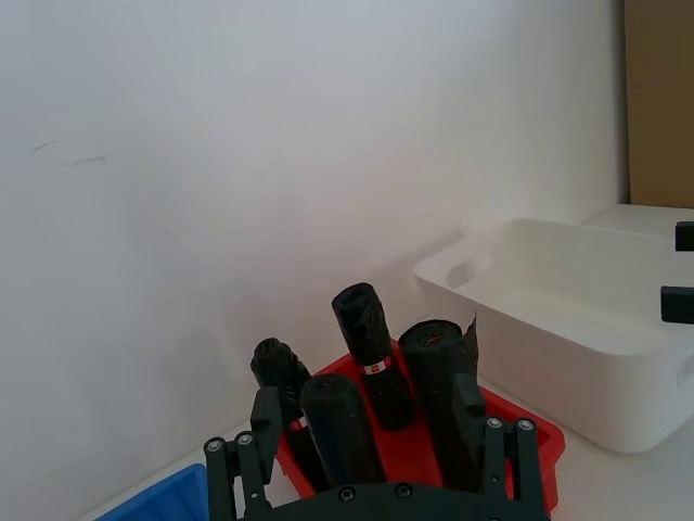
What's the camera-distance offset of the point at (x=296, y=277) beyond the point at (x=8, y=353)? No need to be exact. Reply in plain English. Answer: How much farther the point at (x=296, y=277) is than the point at (x=8, y=353) from the camera: 14 cm.
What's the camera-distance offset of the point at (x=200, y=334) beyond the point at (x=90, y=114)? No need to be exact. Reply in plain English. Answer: How much farther the point at (x=200, y=334) is than the point at (x=90, y=114) from the camera: 9 cm.
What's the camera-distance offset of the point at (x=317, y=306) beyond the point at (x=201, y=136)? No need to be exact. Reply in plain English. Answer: How much farther the point at (x=317, y=306) is than the point at (x=201, y=136) from the camera: 10 cm.
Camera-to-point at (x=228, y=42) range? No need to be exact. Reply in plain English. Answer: The depth of the point at (x=228, y=42) is 46 cm.
